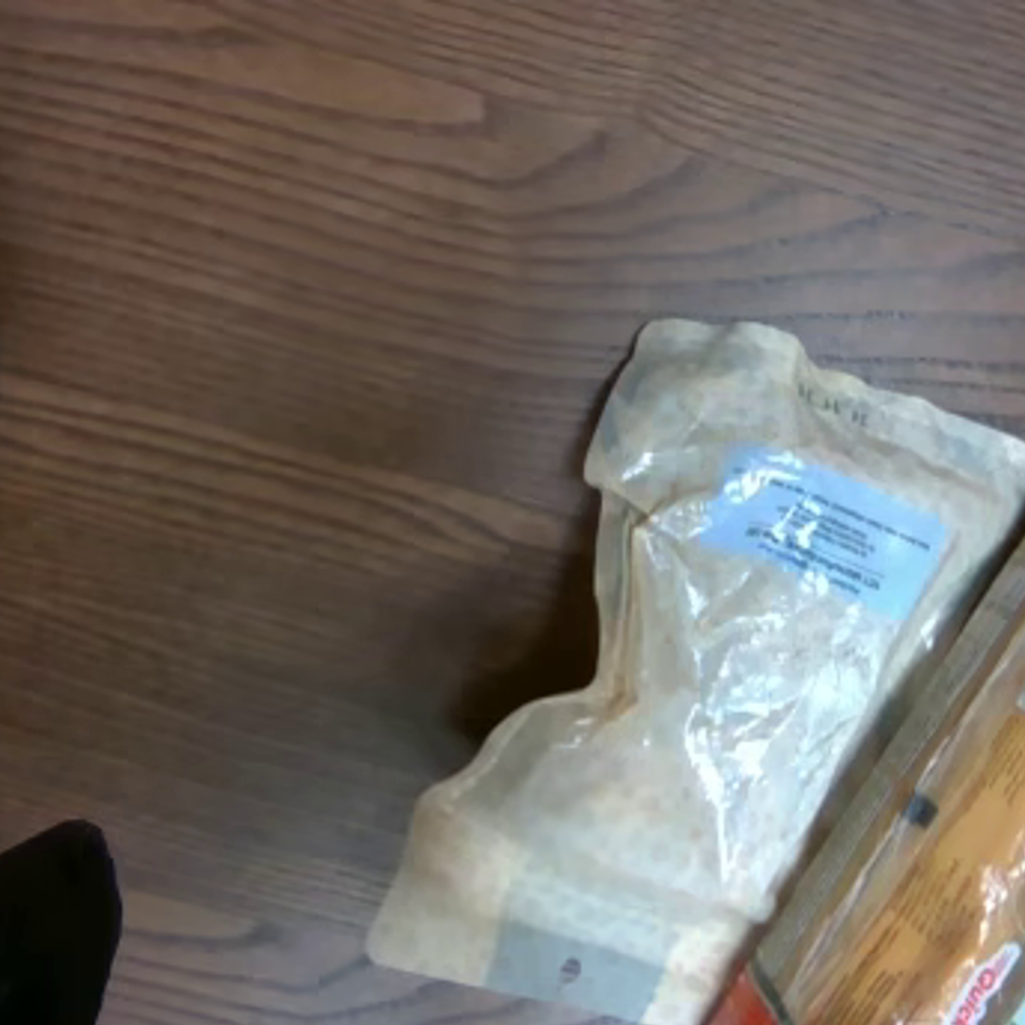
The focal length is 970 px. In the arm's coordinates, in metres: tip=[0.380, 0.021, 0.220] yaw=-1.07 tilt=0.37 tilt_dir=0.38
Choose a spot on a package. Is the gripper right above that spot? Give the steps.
Package: pixel (814, 502)
Spot straight below the gripper: (572, 579)
Offset right in the image ≈ 0.070 m
Offset up in the image ≈ 0.029 m
Image right, in the arm's axes = (cos(yaw), sin(yaw)) = (cos(-1.07), sin(-1.07)) = (0.480, -0.877)
Image up, in the arm's axes = (-sin(yaw), cos(yaw)) = (0.877, 0.480)
Move = offset right * image right + offset up * image up = 0.070 * (0.480, -0.877) + 0.029 * (0.877, 0.480) = (0.059, -0.047) m
Target = tip + move = (0.380, 0.021) + (0.059, -0.047) = (0.439, -0.026) m
Length of the move = sqrt(0.059^2 + (-0.047)^2) = 0.075 m
Lined up (within 0.02 m)? 0.075 >= 0.02, so no
